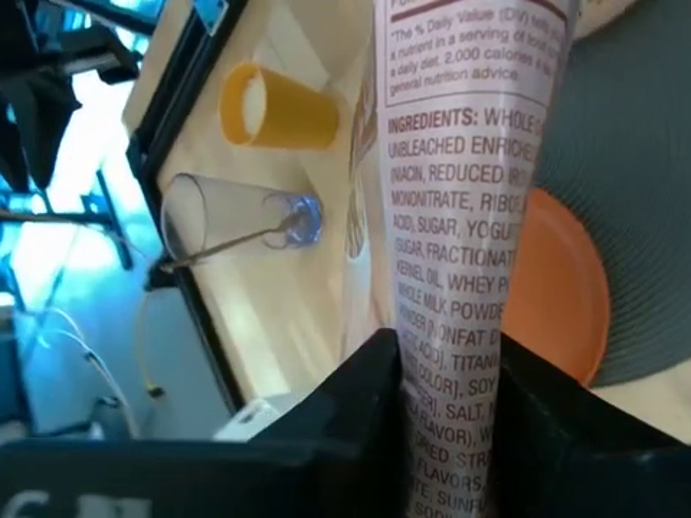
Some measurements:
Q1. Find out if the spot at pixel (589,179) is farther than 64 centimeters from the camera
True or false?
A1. false

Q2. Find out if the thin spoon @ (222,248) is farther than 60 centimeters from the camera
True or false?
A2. false

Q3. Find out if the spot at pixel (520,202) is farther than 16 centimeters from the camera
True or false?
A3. false

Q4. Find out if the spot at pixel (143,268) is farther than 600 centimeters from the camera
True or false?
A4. false

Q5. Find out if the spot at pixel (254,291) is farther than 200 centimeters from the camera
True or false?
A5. false

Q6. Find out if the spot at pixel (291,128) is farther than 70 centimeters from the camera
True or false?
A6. false

